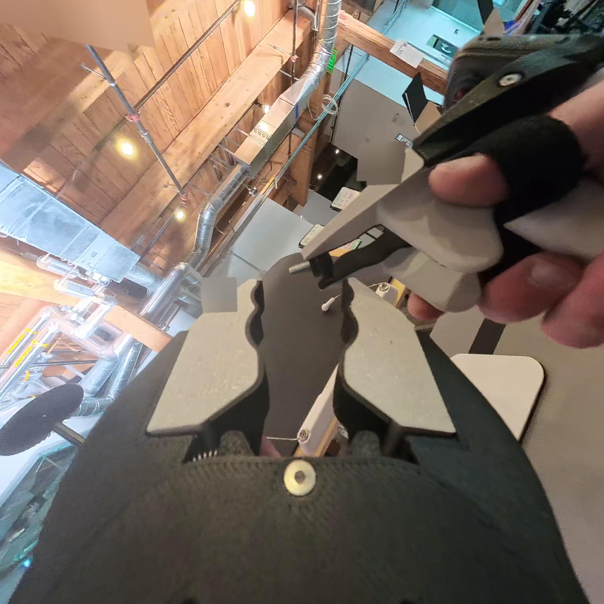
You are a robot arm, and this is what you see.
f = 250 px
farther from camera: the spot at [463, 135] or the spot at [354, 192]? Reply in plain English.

It's the spot at [354, 192].

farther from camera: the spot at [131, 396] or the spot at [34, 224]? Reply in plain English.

It's the spot at [34, 224].

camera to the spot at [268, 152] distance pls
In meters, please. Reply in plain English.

The spot at [268, 152] sits about 3.58 metres away.

